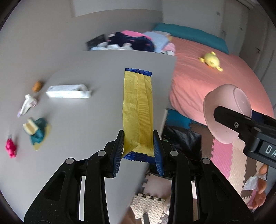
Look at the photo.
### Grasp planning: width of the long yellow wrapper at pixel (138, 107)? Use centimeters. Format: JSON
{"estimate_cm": 3.6}

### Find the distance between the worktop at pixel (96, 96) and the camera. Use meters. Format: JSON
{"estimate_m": 0.214}

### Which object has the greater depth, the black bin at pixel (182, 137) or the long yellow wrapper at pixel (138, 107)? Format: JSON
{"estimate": "black bin"}

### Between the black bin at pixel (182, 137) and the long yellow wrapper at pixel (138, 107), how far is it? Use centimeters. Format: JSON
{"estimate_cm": 64.4}

